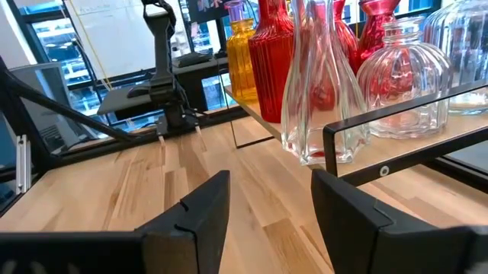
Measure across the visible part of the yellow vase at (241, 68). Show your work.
True size ≈ 11.2 cm
Opposite edges: (239, 20), (243, 101)
Size in pixels = sqrt((243 - 239)^2 + (101 - 20)^2) = 81 px
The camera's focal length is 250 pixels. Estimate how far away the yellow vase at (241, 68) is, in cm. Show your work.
Distance from the camera = focal length * true size / size in pixels = 250 * 11.2 / 81 = 34.6 cm
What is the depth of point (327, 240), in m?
0.090
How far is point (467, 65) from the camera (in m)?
0.182
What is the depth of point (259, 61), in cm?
25.1
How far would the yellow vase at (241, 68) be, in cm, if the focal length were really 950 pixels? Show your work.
Distance from the camera = focal length * true size / size in pixels = 950 * 11.2 / 81 = 131.4 cm
